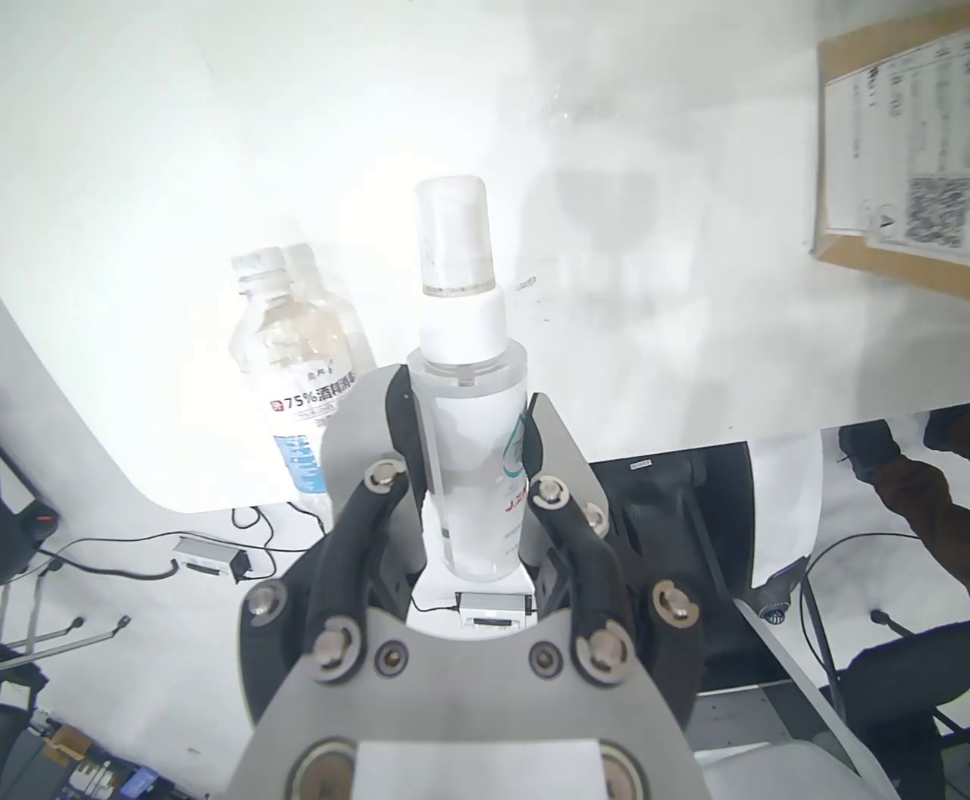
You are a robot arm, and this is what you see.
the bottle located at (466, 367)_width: 3.5 cm.
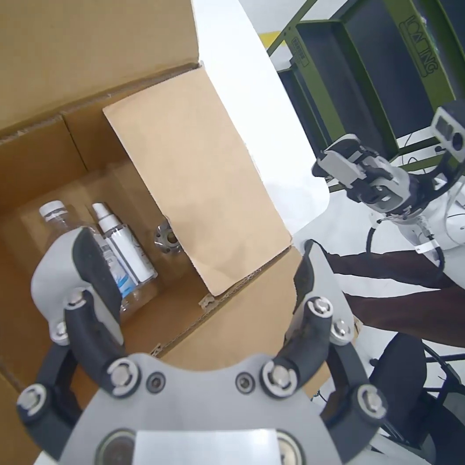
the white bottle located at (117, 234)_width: 3.5 cm.
